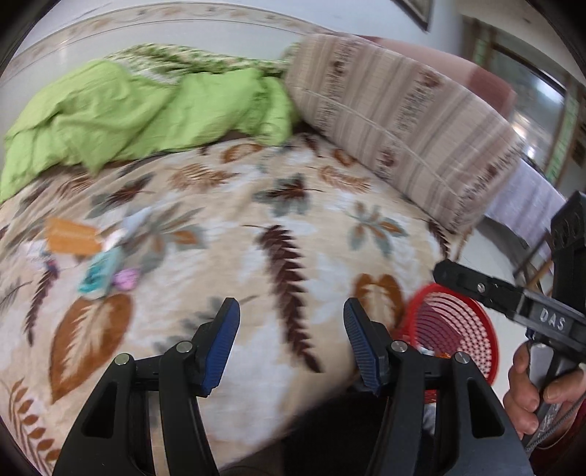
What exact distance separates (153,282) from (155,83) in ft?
1.938

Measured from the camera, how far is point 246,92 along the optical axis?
597 millimetres

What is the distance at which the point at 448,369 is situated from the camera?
6.1 centimetres

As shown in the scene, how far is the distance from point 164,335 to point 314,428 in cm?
18.4

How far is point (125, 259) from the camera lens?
10.33 inches

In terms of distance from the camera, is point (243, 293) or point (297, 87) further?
point (297, 87)

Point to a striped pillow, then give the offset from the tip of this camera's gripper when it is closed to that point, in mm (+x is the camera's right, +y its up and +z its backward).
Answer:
(403, 121), offset (279, 344, -325)

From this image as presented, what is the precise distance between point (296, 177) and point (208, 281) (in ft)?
1.105

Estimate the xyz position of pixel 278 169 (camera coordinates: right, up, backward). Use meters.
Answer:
(-0.035, 0.183, -0.528)

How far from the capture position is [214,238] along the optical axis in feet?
1.069

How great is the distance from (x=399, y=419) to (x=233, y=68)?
0.934 m

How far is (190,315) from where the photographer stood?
22.6 centimetres

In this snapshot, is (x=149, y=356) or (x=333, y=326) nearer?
(x=149, y=356)

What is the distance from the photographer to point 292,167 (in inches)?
21.61

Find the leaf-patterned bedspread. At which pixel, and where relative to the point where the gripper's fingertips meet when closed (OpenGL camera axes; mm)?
(234, 234), offset (-88, 49, -209)

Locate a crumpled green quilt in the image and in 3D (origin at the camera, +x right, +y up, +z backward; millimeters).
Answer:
(146, 110), at (-402, 370, -442)

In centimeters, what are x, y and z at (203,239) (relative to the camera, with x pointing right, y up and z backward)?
(-13.3, 0.7, -32.1)

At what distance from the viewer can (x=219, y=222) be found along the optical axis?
1.158 ft

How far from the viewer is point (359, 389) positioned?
212 mm

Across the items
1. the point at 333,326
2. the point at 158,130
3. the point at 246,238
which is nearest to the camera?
the point at 333,326
